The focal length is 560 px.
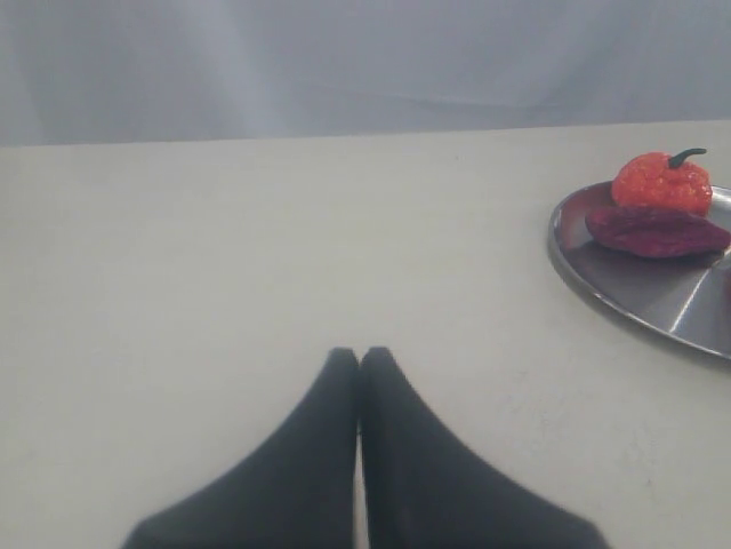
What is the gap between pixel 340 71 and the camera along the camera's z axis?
78.7cm

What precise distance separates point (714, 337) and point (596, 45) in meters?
0.618

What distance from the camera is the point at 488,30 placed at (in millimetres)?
811

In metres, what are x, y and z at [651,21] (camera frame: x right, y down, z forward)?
(0.430, -0.340, 0.848)

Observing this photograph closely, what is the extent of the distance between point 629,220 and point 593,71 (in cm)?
51.6

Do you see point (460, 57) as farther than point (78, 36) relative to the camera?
Yes

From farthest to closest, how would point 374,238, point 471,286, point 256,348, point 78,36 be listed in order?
1. point 78,36
2. point 374,238
3. point 471,286
4. point 256,348

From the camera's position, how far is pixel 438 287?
43.2cm

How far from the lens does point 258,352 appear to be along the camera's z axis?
0.373 metres

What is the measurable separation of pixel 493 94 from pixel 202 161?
0.473 m

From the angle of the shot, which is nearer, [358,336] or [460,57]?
[358,336]

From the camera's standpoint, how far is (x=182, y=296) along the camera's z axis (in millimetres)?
424

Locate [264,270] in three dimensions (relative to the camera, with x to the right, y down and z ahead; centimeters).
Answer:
(-7.9, 1.7, 45.0)

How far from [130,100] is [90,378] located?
51.2 cm

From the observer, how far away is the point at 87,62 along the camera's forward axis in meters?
0.723

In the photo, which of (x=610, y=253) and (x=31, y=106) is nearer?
(x=610, y=253)

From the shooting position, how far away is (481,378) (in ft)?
1.160

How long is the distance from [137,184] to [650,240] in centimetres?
47.9

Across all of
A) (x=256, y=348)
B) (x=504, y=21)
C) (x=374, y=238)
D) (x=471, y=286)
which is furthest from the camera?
(x=504, y=21)

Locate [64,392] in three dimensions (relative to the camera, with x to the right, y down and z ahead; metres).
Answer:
(-0.183, 0.088, 0.347)

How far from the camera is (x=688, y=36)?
2.823ft

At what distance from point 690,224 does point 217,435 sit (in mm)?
382

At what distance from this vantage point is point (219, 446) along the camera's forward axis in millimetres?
313
